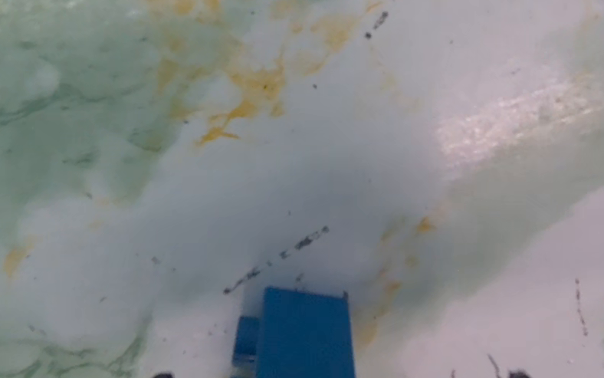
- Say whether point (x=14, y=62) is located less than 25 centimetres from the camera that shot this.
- yep
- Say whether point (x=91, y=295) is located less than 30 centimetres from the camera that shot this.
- yep
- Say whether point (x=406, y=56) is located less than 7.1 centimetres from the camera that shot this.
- nope
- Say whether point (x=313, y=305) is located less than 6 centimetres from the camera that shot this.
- nope
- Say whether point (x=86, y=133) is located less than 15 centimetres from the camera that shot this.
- yep
